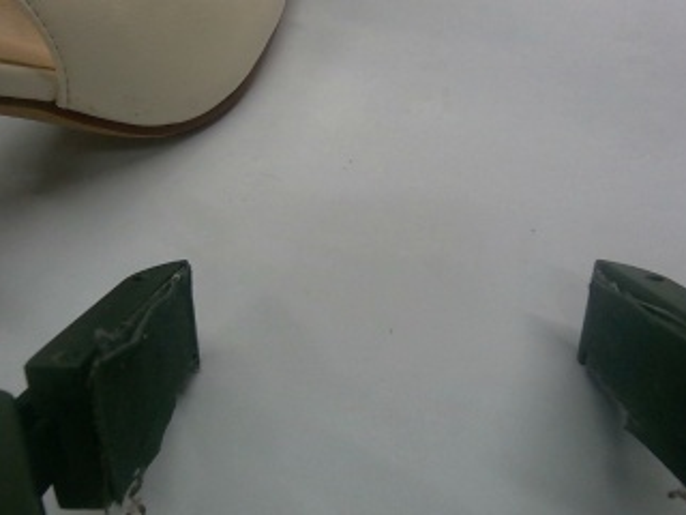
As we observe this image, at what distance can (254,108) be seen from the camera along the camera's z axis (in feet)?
0.511

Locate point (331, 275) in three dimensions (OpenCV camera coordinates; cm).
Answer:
(-0.3, 0.5, 11.7)

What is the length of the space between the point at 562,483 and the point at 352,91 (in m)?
0.131

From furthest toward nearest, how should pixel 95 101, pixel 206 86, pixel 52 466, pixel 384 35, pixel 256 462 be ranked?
pixel 384 35
pixel 206 86
pixel 95 101
pixel 256 462
pixel 52 466

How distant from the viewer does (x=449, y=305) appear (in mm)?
111

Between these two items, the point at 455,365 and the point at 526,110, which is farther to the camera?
the point at 526,110

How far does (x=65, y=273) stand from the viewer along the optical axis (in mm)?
117

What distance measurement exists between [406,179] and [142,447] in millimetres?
97

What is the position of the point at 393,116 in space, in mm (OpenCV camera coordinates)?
(17, -46, 153)

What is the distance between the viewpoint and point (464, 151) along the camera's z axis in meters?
0.143

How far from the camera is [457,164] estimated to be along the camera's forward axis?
0.458 feet

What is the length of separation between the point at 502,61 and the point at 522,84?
16mm

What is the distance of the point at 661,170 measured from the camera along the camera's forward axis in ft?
0.451

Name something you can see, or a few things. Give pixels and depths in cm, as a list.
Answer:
- shoe (91, 52): 11.5 cm

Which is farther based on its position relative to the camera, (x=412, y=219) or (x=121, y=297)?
(x=412, y=219)

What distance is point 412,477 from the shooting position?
89mm

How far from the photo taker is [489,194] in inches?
5.21

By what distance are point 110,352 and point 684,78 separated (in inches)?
7.94
